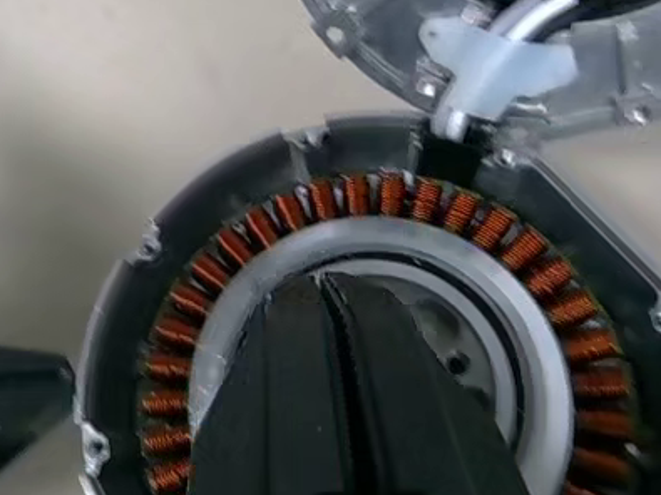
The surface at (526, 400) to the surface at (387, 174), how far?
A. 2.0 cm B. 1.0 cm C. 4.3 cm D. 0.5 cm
C
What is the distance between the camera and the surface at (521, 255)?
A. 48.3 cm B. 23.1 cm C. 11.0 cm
C
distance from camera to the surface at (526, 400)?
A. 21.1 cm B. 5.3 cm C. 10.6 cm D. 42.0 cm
C
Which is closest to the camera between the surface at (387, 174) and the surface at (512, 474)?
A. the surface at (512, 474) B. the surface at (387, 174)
A
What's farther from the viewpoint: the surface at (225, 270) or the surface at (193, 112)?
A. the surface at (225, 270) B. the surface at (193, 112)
B
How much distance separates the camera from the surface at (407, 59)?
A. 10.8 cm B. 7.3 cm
A
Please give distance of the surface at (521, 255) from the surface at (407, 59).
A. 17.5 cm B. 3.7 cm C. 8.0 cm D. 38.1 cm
B
